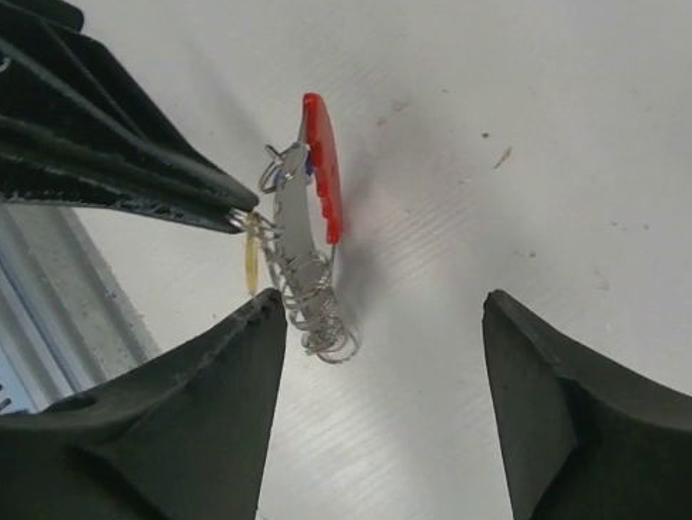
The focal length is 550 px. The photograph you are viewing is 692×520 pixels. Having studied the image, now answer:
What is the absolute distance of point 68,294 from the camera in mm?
364

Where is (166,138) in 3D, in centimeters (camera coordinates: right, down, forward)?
(-5.8, -4.0, 18.2)

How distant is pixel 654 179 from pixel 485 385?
0.15 m

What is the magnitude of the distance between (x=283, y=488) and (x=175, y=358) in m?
0.26

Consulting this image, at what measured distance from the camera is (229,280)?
1.109 feet

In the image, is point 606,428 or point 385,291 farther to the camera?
point 385,291

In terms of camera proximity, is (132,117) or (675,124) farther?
(675,124)

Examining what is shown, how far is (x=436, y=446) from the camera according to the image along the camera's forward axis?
0.31 metres

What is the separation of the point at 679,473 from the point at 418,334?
0.27m

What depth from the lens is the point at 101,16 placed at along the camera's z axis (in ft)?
1.18

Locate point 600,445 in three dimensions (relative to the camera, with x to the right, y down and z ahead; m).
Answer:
(0.031, 0.023, 0.067)

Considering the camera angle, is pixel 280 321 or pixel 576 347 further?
pixel 280 321

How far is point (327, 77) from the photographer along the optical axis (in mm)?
327

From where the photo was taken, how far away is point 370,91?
1.056ft

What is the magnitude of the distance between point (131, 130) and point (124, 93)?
0.067ft

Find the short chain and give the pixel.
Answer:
(314, 314)

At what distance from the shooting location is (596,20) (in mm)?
295

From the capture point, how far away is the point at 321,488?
325mm
